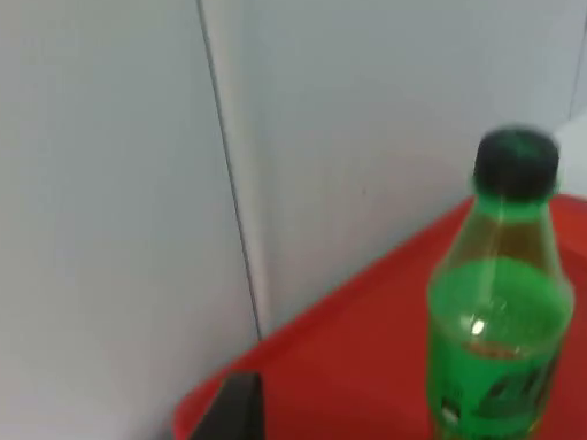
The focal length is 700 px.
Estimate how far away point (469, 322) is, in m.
0.29
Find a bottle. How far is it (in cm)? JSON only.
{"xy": [500, 295], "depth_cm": 28.3}
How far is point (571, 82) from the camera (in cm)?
66.5
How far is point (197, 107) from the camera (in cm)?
37.0
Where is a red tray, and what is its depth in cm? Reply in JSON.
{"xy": [341, 370], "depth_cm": 48.3}
